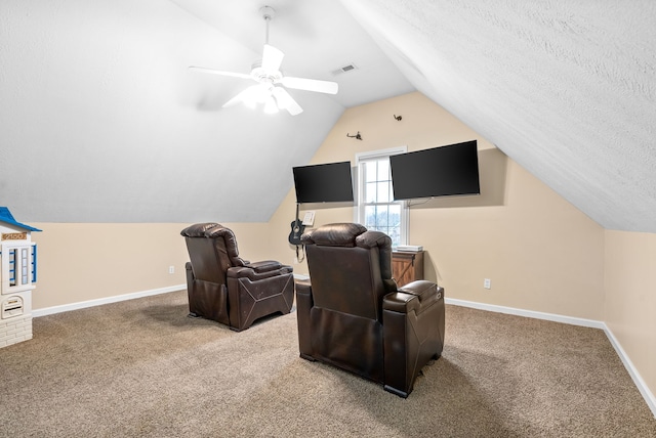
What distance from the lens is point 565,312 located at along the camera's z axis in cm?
364

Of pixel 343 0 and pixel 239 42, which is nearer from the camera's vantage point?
pixel 343 0

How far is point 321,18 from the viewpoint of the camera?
9.78ft

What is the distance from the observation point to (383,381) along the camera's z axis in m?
2.15

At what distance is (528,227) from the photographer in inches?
152

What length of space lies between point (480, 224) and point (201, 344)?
3598 millimetres

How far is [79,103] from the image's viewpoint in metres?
3.02

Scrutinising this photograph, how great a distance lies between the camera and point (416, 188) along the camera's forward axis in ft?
14.4

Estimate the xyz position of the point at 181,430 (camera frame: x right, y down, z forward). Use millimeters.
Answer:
(-806, 1169, 1748)

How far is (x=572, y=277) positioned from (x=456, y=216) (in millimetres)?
1448

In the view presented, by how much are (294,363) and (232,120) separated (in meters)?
3.18

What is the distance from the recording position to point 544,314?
3746 mm

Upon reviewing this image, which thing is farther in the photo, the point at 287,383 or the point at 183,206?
the point at 183,206

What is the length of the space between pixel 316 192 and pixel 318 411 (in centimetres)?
397

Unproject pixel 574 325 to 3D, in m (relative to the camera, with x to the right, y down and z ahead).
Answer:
(2.74, 1.19, 3.52)

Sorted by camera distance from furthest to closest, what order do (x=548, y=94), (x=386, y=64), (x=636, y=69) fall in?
1. (x=386, y=64)
2. (x=548, y=94)
3. (x=636, y=69)

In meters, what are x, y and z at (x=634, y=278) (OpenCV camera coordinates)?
(2.30, 0.45, 2.37)

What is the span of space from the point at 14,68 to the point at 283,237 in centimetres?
446

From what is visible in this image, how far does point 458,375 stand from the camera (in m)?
2.36

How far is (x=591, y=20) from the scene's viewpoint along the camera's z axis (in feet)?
1.94

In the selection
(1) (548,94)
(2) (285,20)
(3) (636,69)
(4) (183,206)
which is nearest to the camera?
(3) (636,69)

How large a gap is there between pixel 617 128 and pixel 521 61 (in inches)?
13.8

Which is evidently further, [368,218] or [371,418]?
[368,218]
